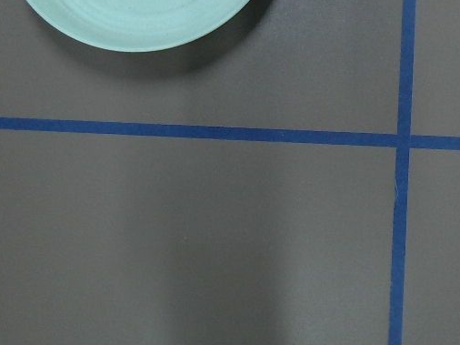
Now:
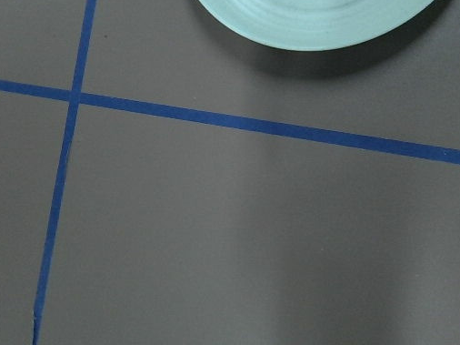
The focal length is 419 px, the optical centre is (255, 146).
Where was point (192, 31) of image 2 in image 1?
[38, 41]
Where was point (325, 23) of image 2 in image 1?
[163, 24]
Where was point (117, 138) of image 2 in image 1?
out of view
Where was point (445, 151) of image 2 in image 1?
[283, 133]
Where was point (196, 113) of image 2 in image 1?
[51, 122]
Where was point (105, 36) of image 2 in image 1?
out of view
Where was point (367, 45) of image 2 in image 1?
[207, 43]
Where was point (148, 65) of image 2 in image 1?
out of view
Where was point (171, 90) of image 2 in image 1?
[22, 102]
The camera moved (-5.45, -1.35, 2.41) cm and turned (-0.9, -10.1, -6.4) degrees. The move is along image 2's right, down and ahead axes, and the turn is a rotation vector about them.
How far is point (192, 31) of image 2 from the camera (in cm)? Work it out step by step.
In image 1: (38, 41)
Lens distortion: small
Corrected for the turn = (38, 41) rotated by (0.9, 10.1, 6.4) degrees = (136, 23)
Shift in x = 136 - 192 = -56 px
Pixels from centre = 136 - 255 = -119 px
Depth = (focal length × move right - pixels from centre × move ahead) / shift = (419 × (-5.45) - (-119) × 2.41) / (-56) = (-2283.55 - (-286.79)) / (-56) = -1996.76 / (-56) = 35.7 cm
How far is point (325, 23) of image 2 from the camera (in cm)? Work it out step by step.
In image 1: (163, 24)
Lens distortion: small
Corrected for the turn = (163, 24) rotated by (0.9, 10.1, 6.4) degrees = (252, 14)
Shift in x = 252 - 325 = -73 px
Pixels from centre = 252 - 255 = -3 px
Depth = (focal length × move right - pixels from centre × move ahead) / shift = (419 × (-5.45) - (-3) × 2.41) / (-73) = (-2283.55 - (-7.23)) / (-73) = -2276.32 / (-73) = 31.2 cm
